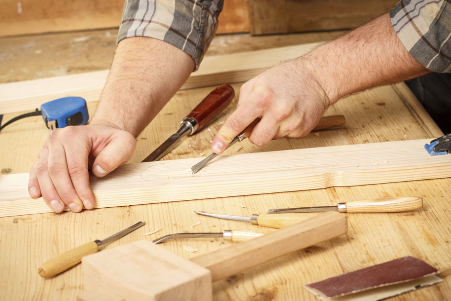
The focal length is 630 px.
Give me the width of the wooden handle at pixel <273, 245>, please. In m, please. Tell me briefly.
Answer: The wooden handle at pixel <273, 245>: about 0.03m.
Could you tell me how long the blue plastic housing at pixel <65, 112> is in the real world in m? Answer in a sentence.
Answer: That's around 0.08m.
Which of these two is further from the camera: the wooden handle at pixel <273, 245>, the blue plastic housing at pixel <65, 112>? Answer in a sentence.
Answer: The blue plastic housing is more distant.
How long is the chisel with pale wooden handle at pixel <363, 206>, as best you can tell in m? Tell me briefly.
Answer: around 0.21m
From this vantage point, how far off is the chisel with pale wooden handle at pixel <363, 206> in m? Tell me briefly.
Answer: Around 0.86m.
